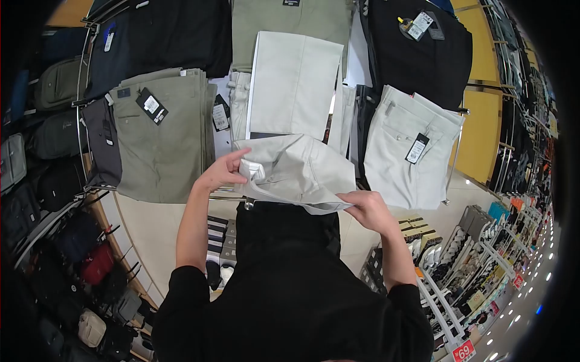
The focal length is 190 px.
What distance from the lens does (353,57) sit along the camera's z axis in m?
0.456

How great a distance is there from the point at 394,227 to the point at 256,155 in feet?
1.279

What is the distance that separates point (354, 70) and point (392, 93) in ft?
0.557

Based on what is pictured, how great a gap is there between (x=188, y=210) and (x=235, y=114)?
29.0cm

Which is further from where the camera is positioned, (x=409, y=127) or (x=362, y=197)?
(x=409, y=127)

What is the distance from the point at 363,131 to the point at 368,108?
79mm

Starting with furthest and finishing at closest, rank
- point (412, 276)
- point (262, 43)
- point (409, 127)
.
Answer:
point (409, 127), point (262, 43), point (412, 276)

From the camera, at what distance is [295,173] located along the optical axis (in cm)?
43.3

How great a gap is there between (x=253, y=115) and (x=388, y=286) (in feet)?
1.872

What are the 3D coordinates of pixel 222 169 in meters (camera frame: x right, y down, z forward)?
(-0.136, -0.029, 0.411)

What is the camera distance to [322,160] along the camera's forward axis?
0.485 m

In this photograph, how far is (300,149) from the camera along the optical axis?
48.1cm

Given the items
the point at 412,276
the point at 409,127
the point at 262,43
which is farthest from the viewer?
the point at 409,127

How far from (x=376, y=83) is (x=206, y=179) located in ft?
1.797

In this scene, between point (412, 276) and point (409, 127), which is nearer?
point (412, 276)

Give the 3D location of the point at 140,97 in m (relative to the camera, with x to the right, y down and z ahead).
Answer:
(-0.352, -0.210, 0.327)

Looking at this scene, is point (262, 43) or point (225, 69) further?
point (225, 69)

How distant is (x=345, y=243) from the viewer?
63.10 inches

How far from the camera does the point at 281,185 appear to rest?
43.9cm

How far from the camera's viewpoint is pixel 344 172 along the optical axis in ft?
1.585

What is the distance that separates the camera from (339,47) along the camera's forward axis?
0.400m

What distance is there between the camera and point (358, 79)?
19.34 inches

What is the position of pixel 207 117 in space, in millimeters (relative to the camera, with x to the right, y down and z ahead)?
(-200, -172, 451)
